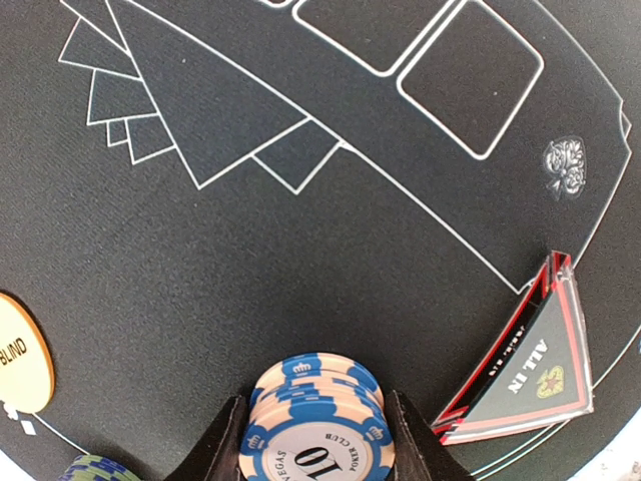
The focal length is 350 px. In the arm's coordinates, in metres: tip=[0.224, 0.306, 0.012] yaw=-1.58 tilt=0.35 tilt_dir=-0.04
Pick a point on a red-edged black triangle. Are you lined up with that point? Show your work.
Red-edged black triangle: pixel (531, 366)
Where the gripper would land: (316, 413)
Offset right in the image ≈ 0.066 m
Offset up in the image ≈ 0.013 m
Image right, in the arm's axes = (cos(yaw), sin(yaw)) = (cos(-1.58), sin(-1.58)) = (-0.009, -1.000)
Image up, in the arm's axes = (-sin(yaw), cos(yaw)) = (1.000, -0.009)
Move = offset right × image right + offset up × image up = 0.066 × (-0.009, -1.000) + 0.013 × (1.000, -0.009) = (0.012, -0.066) m
New position = tip + move = (0.224, 0.306) + (0.012, -0.066) = (0.236, 0.240) m
Length of the move = √(0.012² + (-0.066)²) = 0.067 m
Lined up (within 0.02 m)? 0.067 ≥ 0.02, so no
